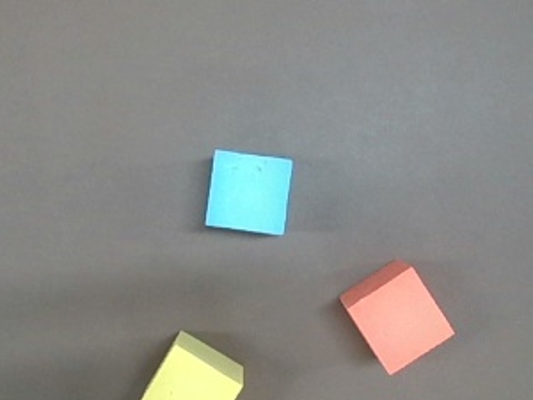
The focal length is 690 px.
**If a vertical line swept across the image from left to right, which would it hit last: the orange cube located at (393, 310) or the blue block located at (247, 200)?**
the orange cube

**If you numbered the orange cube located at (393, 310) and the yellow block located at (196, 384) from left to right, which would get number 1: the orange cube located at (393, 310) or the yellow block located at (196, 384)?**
the yellow block

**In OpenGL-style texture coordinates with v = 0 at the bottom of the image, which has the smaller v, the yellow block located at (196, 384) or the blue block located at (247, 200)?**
the yellow block

